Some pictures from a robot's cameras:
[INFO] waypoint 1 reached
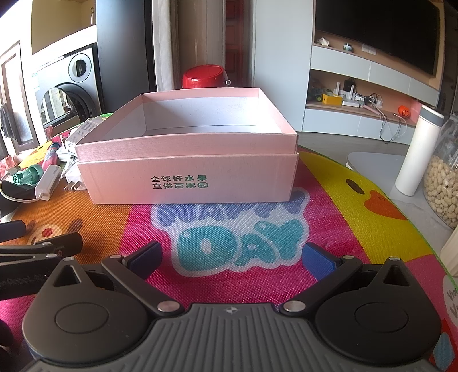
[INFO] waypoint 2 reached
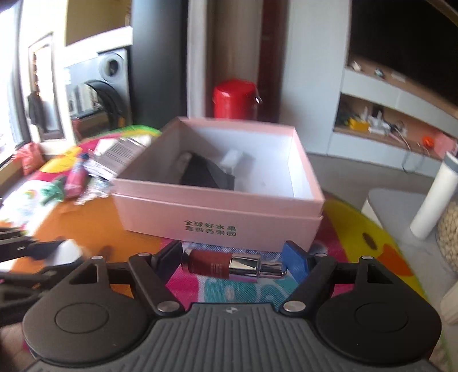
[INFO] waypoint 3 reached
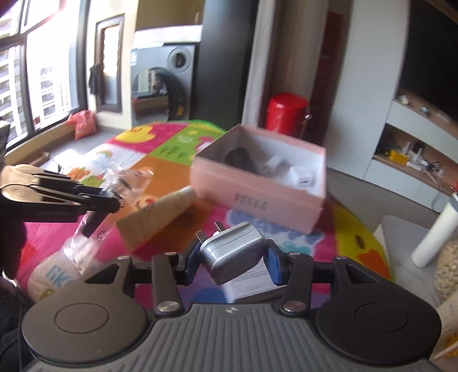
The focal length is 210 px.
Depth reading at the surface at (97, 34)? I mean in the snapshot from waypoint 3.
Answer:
125.6 cm
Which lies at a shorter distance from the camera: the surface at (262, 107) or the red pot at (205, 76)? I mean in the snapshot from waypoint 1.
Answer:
the surface at (262, 107)
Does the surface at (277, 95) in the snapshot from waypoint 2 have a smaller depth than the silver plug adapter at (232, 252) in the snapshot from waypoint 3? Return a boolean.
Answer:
false
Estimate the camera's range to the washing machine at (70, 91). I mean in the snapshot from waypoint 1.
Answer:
85.3 cm
